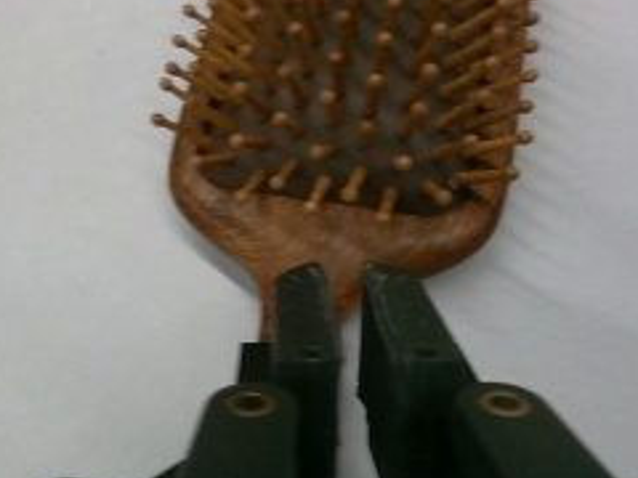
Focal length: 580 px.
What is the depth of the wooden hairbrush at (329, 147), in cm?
13.3
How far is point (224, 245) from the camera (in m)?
0.134
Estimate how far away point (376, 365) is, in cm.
8.5
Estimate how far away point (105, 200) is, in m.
0.159
